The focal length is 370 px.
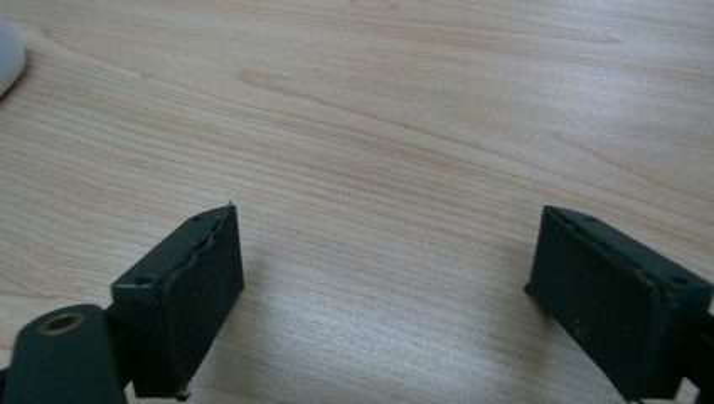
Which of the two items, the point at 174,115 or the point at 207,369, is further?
the point at 174,115

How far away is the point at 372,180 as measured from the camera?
117mm

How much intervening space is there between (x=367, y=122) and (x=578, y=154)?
72 mm

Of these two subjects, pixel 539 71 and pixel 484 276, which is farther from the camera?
pixel 539 71

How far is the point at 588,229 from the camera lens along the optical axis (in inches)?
2.83

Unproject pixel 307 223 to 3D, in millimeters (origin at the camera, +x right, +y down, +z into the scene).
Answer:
(-15, 6, 110)

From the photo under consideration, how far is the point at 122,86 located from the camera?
0.14 meters

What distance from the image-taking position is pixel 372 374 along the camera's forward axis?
9.0 centimetres

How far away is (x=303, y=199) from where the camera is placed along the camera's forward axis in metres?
0.11

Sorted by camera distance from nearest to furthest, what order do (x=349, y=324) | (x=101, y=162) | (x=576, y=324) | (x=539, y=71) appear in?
(x=576, y=324) → (x=349, y=324) → (x=101, y=162) → (x=539, y=71)

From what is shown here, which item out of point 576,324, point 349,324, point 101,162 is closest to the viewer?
point 576,324

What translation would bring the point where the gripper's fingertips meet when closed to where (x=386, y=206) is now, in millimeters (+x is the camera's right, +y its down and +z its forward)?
(0, -5, 1)

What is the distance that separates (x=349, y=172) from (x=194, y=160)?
0.170 ft

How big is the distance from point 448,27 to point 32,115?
0.16 metres

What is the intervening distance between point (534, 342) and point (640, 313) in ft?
0.13

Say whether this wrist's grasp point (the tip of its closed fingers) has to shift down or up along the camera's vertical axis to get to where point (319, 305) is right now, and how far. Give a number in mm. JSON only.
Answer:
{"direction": "down", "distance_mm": 21}

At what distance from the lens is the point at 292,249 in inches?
4.18

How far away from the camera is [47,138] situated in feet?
0.41

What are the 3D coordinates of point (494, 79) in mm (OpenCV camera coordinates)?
(53, -47, 139)

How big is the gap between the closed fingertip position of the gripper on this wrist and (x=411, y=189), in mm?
14

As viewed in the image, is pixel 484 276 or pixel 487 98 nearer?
pixel 484 276

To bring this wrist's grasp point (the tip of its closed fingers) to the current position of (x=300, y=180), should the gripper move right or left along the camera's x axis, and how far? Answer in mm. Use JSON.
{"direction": "left", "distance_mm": 27}

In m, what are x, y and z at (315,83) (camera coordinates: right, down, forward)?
(-0.015, -0.045, 0.138)

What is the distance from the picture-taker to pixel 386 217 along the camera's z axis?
0.11 metres

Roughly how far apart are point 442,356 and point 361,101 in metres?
0.09

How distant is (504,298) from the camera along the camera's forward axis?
0.325 feet

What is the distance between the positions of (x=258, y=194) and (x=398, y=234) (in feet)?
0.15
